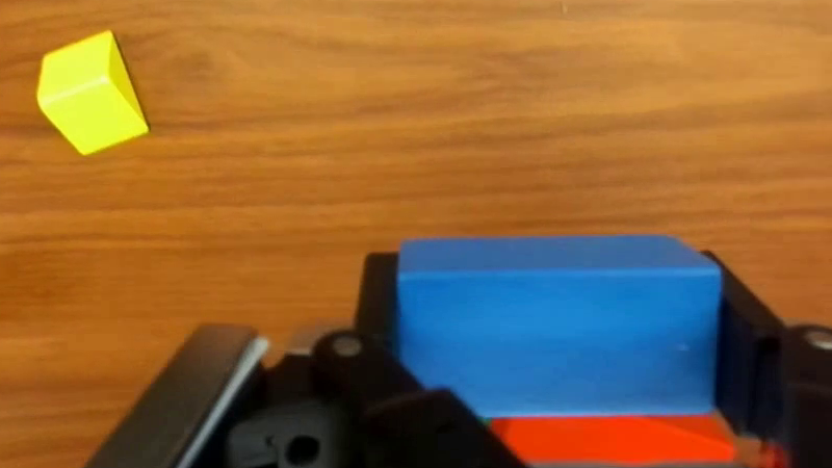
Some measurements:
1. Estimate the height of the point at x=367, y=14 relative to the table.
0.0 cm.
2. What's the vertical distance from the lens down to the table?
30.1 cm.
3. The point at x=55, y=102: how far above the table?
2.3 cm.
